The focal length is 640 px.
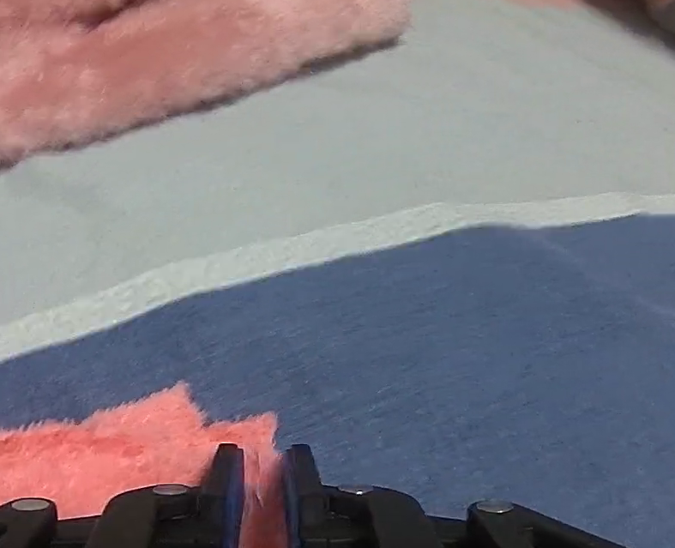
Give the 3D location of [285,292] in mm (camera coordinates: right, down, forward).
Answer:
(-17, 6, 208)

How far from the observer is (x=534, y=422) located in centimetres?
20.0

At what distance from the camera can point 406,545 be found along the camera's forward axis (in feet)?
0.256

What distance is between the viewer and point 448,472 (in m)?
0.184

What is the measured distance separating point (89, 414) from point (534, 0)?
1.204ft

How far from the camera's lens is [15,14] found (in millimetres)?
227

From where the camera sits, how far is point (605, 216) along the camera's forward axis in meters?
0.268

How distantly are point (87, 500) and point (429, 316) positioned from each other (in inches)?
5.04

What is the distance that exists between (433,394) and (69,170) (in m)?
0.152

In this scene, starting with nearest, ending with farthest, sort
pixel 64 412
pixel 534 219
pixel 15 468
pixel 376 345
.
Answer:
pixel 15 468 < pixel 64 412 < pixel 376 345 < pixel 534 219

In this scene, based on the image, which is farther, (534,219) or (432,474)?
(534,219)

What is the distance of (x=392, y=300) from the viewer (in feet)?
0.706

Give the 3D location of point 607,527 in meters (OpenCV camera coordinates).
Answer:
(0.090, 0.080, 0.183)

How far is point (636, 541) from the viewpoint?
182mm

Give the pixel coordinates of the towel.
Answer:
(30, 486)

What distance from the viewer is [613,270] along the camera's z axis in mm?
249

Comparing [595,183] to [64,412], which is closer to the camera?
[64,412]

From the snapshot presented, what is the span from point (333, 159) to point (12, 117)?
4.91 inches
